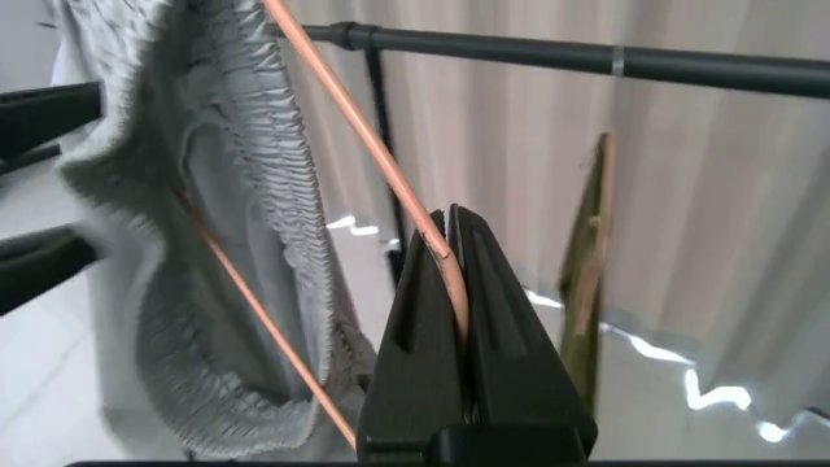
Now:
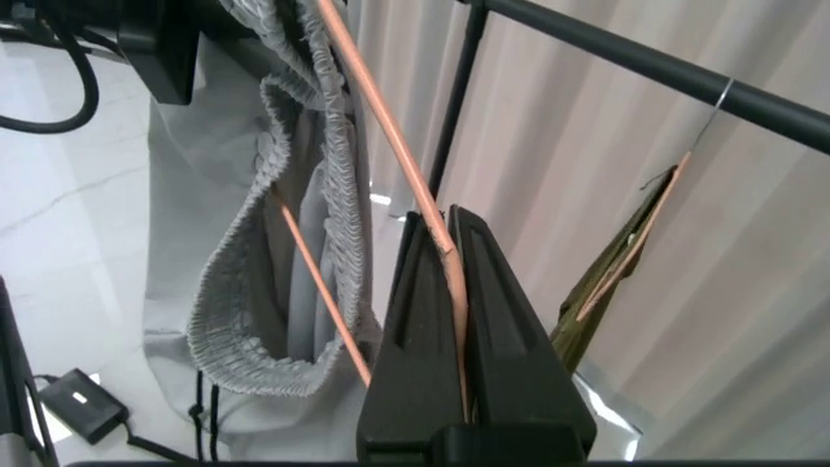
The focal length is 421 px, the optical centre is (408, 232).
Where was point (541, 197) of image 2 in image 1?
[512, 174]
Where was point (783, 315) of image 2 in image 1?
[778, 204]
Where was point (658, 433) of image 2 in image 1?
[708, 357]
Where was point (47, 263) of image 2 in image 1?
[77, 416]
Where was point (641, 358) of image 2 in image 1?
[664, 290]
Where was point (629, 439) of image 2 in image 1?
[684, 369]
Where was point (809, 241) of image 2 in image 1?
[773, 127]
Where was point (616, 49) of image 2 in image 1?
[505, 51]
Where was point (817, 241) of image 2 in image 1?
[780, 125]
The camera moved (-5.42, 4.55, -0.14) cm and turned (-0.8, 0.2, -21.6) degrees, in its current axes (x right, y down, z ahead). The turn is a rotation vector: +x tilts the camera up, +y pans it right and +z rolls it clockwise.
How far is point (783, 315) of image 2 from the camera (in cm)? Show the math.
Same point in image 1: (778, 204)
Lens distortion: too large to triangulate
Depth ≈ 92.0 cm
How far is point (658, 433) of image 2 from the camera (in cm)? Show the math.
Same point in image 1: (708, 357)
Lens distortion: too large to triangulate
Depth ≈ 122.7 cm
